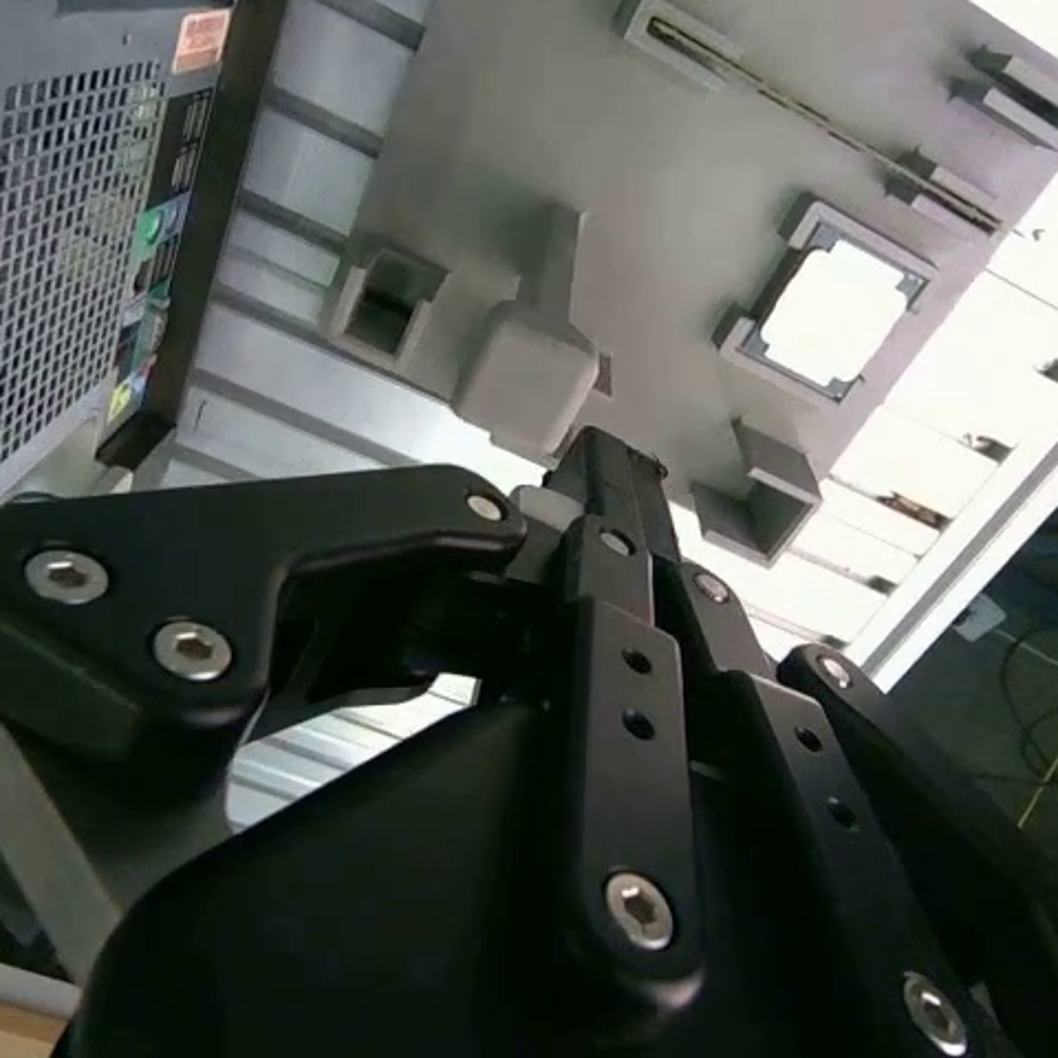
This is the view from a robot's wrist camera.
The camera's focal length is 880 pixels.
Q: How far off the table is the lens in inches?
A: The camera is 13.2 in above the table.
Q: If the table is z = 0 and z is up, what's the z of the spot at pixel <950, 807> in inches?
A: Measured up from the table, the spot at pixel <950, 807> is at 10.6 in.
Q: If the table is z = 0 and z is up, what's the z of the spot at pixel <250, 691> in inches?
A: The spot at pixel <250, 691> is 11.2 in above the table.
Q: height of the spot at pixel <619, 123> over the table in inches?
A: The spot at pixel <619, 123> is 0.0 in above the table.
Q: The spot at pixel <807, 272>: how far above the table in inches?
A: The spot at pixel <807, 272> is 0.7 in above the table.
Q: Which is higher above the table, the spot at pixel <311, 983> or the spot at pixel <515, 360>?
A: The one that's higher is the spot at pixel <311, 983>.
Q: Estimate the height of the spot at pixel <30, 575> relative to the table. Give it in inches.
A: The spot at pixel <30, 575> is 11.0 in above the table.
